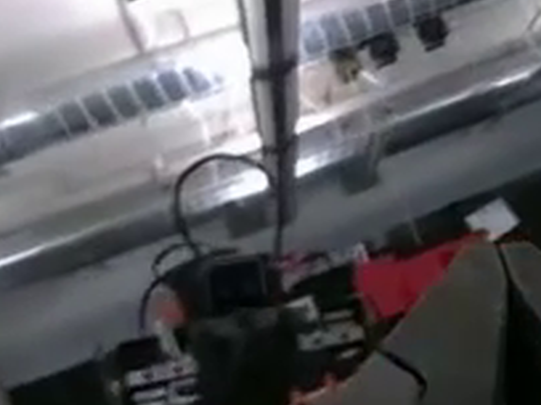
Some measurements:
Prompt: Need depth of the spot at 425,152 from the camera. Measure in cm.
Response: 475.7 centimeters

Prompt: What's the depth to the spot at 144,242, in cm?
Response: 484.0 centimeters

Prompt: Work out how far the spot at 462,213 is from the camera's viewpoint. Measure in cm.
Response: 462.0 centimeters

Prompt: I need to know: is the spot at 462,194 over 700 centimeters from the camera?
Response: no

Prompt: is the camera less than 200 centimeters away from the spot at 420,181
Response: no

